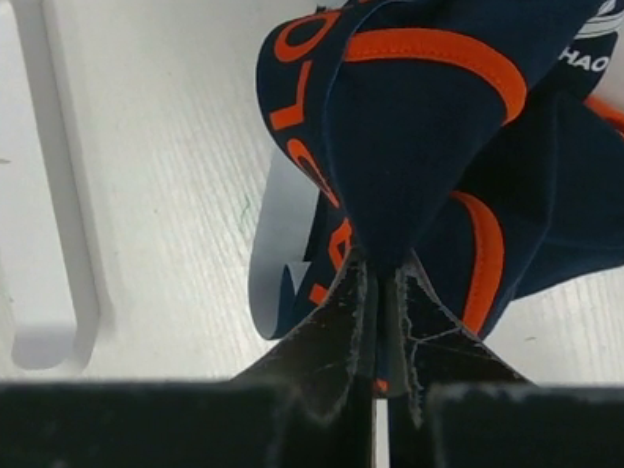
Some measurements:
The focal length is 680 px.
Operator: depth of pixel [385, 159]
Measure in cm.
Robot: 15
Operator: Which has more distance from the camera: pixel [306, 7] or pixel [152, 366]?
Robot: pixel [152, 366]
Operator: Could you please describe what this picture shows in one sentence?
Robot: A dark gripper is over a bunched-up dark navy cloth with orange stripes and lettering on a pale surface, with a white object at the left edge.
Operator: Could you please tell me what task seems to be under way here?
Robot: A gripper seems to be picking up or handling a piece of dark fabric.
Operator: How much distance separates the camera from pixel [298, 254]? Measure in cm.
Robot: 30
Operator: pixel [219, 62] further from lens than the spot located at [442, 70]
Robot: yes
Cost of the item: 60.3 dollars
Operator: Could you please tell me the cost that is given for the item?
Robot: 60.3 dollars
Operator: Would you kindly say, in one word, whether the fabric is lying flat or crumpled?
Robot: Crumpled
